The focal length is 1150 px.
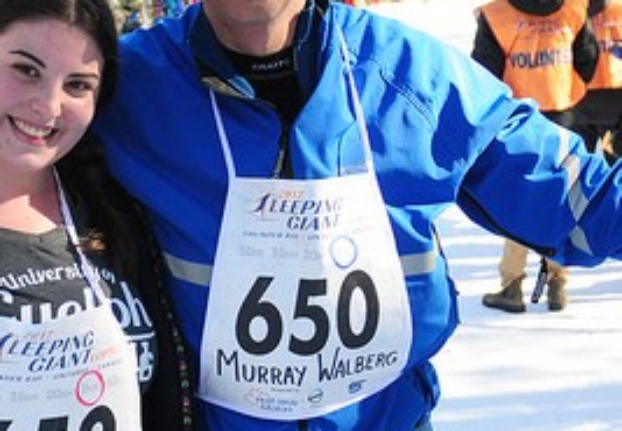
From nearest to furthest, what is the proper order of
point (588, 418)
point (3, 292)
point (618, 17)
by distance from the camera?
point (3, 292) → point (588, 418) → point (618, 17)

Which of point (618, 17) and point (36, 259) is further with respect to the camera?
point (618, 17)

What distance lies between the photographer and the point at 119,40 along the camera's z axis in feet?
6.67

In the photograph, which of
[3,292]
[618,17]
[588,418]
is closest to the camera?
[3,292]

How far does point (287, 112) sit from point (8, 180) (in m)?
0.49

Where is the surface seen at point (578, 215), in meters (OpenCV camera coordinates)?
(0.48, 0.00, 2.09)

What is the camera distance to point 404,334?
1.95 m

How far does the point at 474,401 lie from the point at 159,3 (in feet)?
65.0

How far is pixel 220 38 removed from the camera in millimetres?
2005

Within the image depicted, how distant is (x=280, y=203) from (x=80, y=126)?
349mm

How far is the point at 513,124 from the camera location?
209 cm

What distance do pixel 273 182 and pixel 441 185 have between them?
0.31 meters

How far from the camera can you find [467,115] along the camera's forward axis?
202cm

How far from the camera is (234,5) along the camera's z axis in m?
1.95

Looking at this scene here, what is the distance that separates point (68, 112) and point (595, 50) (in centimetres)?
572

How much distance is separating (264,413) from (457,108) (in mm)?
623

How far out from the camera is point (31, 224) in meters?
1.82

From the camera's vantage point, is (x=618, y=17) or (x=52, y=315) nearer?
(x=52, y=315)

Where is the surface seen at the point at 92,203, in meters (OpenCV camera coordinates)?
(-0.37, -0.02, 1.91)

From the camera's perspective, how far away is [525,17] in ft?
22.1

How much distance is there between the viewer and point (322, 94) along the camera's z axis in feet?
6.41

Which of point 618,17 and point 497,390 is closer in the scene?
point 497,390

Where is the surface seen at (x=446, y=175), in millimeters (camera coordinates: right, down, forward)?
(234, -68, 2017)
